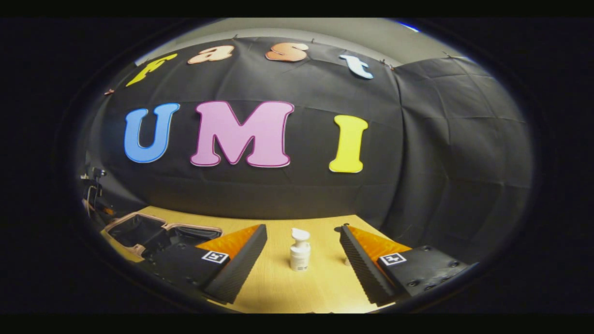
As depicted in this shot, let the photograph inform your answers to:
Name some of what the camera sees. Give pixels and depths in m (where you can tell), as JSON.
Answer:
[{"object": "open suitcase", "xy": [138, 229]}, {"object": "white pump bottle", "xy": [299, 250], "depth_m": 0.286}]

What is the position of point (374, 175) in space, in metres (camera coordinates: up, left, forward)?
(-0.044, -0.387, 0.662)

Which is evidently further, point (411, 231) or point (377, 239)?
point (411, 231)

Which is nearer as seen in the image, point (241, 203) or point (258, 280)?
point (258, 280)

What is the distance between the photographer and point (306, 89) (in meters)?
0.515

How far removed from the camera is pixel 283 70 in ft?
1.557

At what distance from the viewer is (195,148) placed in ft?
1.501

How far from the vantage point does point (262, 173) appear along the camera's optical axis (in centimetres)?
54.0

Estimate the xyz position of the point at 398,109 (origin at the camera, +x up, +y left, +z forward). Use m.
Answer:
(0.412, -0.603, 0.644)

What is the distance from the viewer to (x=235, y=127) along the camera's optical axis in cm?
47.6

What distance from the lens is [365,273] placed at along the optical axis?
5.9 centimetres

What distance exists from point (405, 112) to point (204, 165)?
1107 mm

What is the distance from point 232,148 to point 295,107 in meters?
0.292

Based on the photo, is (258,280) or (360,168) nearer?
(258,280)

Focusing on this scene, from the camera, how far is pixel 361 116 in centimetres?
59.4

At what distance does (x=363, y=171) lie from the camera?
64.3cm

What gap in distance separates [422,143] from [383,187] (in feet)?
1.301

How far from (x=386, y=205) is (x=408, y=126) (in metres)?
0.567
